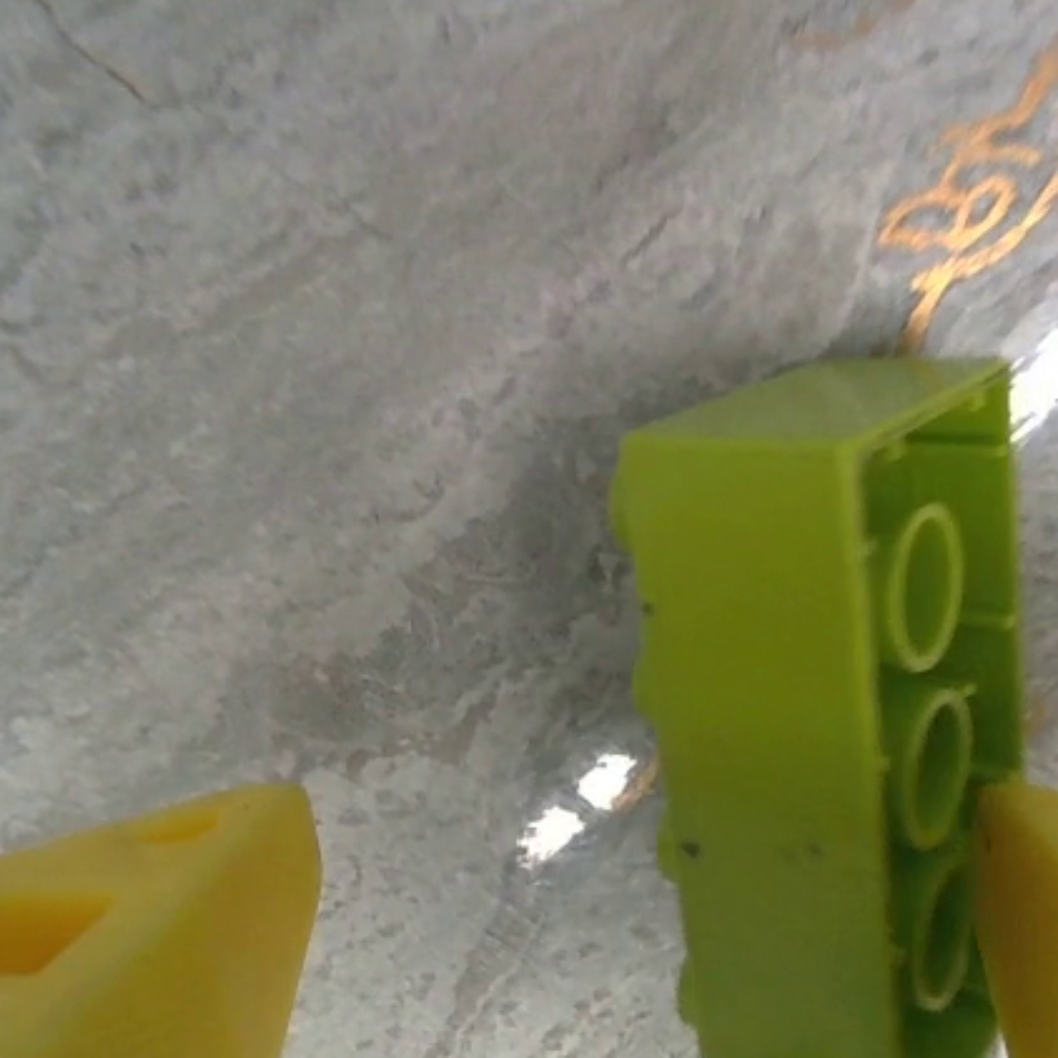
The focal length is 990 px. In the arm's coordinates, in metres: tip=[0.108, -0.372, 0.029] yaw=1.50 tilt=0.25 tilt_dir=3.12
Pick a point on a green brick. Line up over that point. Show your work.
Green brick: pixel (818, 698)
Spot straight below the gripper: (644, 765)
Gap right in the picture: about 0.014 m
Gap up in the picture: about 0.021 m
Picture right, in the arm's axes = (cos(yaw), sin(yaw)) = (cos(1.50), sin(1.50)) = (0.071, 0.997)
Picture up, in the arm's axes = (-sin(yaw), cos(yaw)) = (-0.997, 0.071)
Move = gap right * picture right + gap up * picture up = 0.014 * (0.071, 0.997) + 0.021 * (-0.997, 0.071) = (-0.020, 0.015) m
Goal = tip + move = (0.108, -0.372) + (-0.020, 0.015) = (0.088, -0.357) m
Distance to move = sqrt((-0.020)^2 + 0.015^2) = 0.025 m
Lined up to begin with (within 0.02 m)? 0.025 >= 0.02, so no
